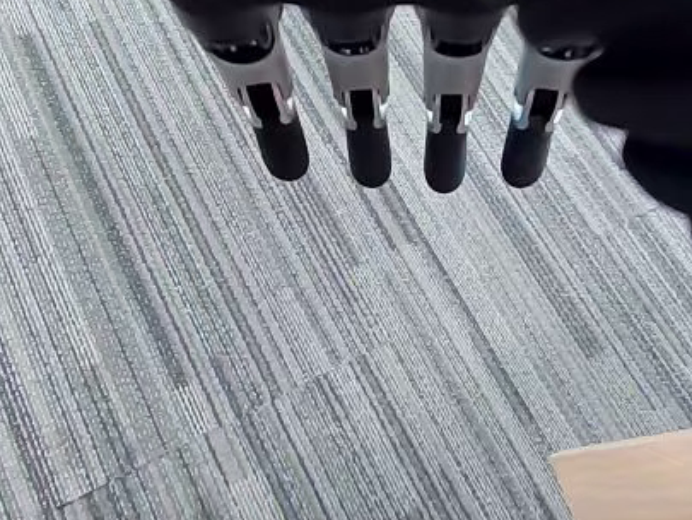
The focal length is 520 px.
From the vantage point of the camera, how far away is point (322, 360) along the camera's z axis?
20.30 inches

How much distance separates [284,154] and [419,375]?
396 millimetres

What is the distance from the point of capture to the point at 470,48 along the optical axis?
0.11 meters

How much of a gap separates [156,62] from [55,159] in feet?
0.51

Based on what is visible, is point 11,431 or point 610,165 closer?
point 11,431

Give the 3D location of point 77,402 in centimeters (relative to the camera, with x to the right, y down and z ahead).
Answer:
(-22.5, 12.2, 48.0)

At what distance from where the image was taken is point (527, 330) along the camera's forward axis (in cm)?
55.2

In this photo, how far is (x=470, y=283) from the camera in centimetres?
56.8

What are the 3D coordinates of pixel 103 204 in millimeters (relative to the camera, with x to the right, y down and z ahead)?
(-232, -54, 551)

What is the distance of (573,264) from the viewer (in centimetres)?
59.5

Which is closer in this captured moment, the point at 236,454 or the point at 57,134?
the point at 236,454

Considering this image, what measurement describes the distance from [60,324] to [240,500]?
22.3cm

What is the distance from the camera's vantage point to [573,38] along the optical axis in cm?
4.9

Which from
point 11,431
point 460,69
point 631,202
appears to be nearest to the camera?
point 460,69

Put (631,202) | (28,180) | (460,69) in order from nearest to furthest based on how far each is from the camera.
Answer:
1. (460,69)
2. (28,180)
3. (631,202)

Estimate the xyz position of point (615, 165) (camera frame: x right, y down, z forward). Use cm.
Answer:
(37.4, -13.3, 67.4)

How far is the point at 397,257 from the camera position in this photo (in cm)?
57.0

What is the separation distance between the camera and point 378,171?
18.2cm

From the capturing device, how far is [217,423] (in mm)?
485

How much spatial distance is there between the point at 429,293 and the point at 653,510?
29.5cm

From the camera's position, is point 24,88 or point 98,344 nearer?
point 98,344

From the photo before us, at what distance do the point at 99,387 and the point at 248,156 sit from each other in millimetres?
271

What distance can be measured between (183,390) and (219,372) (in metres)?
0.03
